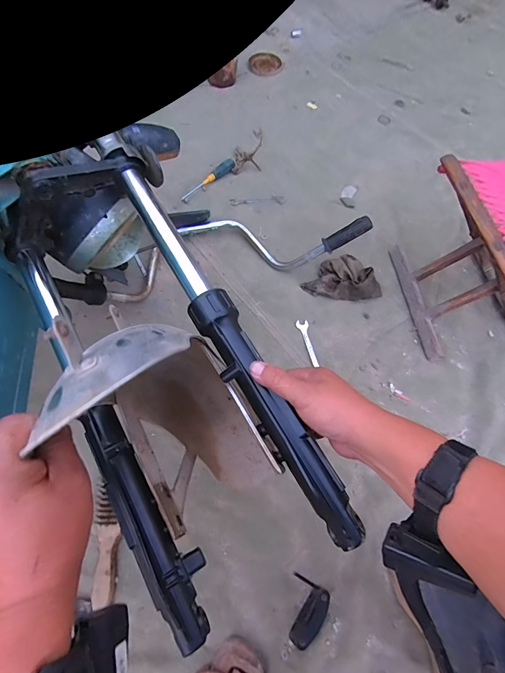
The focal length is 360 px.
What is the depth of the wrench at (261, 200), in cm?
104.5
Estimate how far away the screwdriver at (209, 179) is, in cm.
105.0
